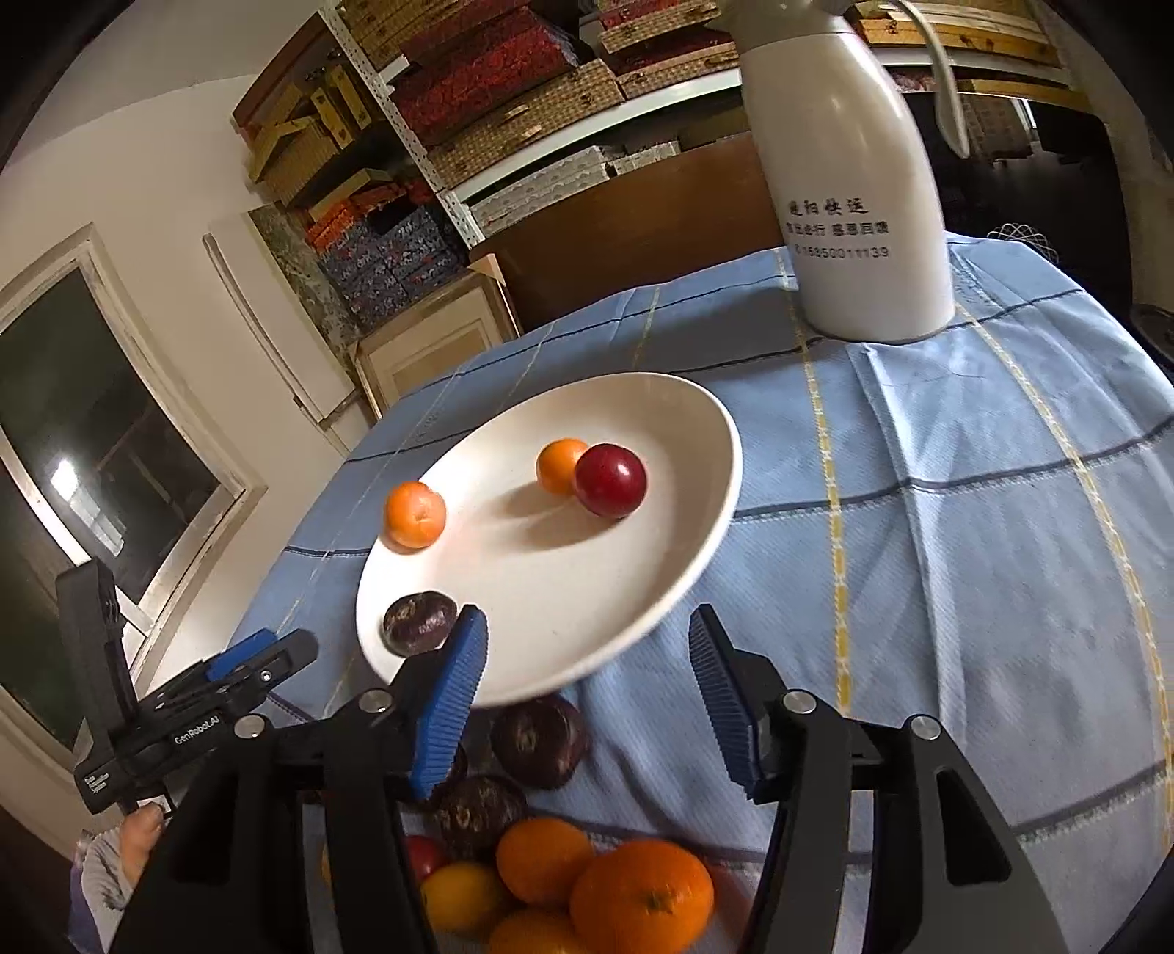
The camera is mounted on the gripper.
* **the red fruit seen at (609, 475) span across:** 1.6 inches.
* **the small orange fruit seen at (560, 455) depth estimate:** 10.9 inches.
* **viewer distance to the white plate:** 9.3 inches.
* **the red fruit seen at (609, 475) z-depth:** 9.4 inches.
